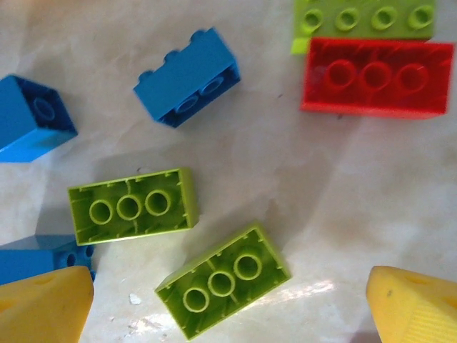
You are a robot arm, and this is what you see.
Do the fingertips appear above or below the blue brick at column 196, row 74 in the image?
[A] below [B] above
[A]
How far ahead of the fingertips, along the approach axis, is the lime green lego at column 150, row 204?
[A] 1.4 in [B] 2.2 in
[B]
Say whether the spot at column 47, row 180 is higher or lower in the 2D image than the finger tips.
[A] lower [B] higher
[B]
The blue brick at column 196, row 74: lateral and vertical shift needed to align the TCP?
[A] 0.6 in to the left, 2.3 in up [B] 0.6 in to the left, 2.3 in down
[A]
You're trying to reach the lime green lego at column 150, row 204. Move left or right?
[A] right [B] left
[B]
